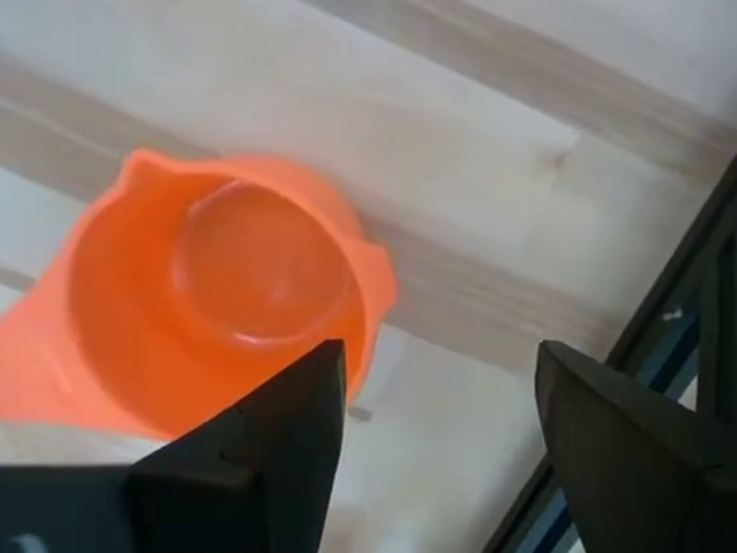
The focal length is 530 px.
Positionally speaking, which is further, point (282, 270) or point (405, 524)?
point (405, 524)

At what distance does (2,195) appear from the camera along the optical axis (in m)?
0.178

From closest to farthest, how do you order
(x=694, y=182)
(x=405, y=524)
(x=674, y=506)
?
(x=674, y=506)
(x=694, y=182)
(x=405, y=524)

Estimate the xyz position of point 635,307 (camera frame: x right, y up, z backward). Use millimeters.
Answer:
(90, -10, -172)

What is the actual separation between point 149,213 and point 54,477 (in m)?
0.130

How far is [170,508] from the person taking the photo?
4.0 cm

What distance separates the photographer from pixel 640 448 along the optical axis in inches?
2.59

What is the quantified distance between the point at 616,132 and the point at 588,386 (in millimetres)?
106

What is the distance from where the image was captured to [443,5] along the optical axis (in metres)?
0.149

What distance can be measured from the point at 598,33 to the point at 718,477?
5.28 inches

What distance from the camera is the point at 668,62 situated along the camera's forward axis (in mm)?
148

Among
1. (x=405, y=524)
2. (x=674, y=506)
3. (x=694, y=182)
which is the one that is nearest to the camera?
(x=674, y=506)

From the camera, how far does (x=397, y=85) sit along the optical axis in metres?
0.158

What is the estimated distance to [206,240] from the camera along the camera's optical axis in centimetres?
17.6

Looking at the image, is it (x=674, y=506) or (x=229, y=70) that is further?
(x=229, y=70)

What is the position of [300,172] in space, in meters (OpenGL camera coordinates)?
(-0.020, 0.031, -0.158)

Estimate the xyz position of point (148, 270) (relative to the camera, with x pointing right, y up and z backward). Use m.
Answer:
(-0.069, 0.002, -0.169)

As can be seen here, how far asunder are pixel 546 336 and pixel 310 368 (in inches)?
4.44

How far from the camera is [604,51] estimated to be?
14.9cm

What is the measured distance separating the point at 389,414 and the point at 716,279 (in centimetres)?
11.4

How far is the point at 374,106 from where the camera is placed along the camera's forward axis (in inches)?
6.30

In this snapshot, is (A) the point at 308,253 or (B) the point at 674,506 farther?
(A) the point at 308,253

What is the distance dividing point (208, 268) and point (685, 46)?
0.532ft
